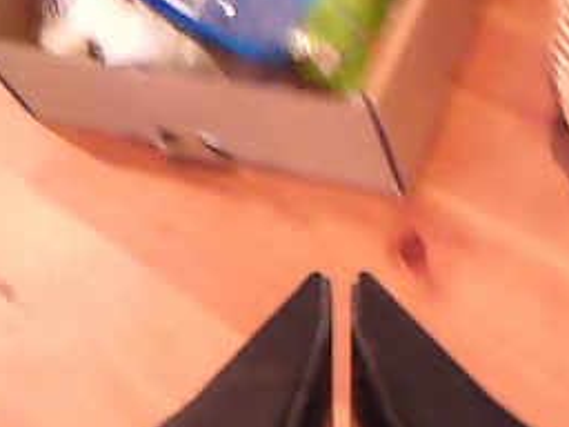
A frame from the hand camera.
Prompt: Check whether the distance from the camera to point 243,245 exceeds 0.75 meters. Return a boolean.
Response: False

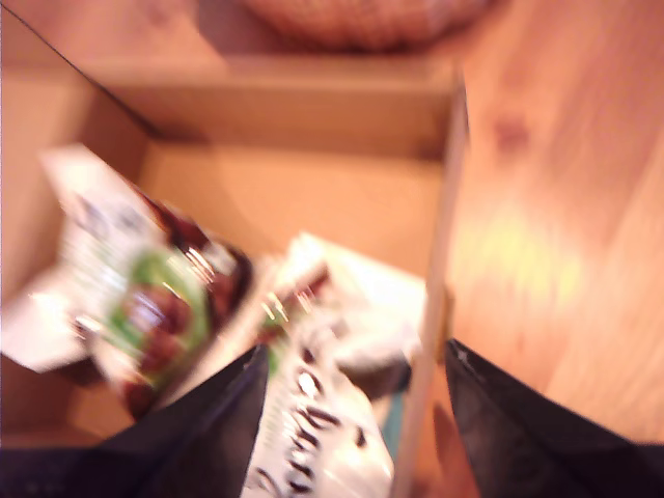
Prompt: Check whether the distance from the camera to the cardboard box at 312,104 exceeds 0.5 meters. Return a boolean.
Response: False

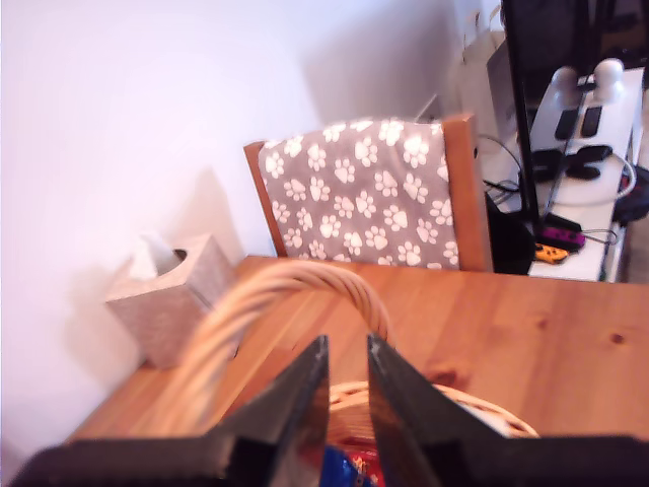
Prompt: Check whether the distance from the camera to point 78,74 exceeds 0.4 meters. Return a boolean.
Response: True

